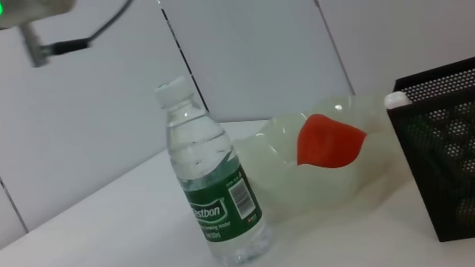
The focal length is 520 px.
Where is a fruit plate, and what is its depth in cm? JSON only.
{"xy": [312, 190], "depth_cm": 48.7}
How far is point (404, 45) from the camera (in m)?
0.614
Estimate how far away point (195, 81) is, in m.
1.043
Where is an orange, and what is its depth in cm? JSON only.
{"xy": [328, 138], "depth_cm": 52.7}
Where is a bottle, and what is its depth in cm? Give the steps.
Position in the image: (213, 191)
Endpoints: (170, 83), (248, 260)
Size in the image = √((248 - 170)² + (260 - 83)²) = 193 px
Actual size ≈ 17.1 cm
Depth = focal length × actual size / size in the image = 520 × 17.1 / 193 = 46.1 cm
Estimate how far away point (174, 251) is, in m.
0.552
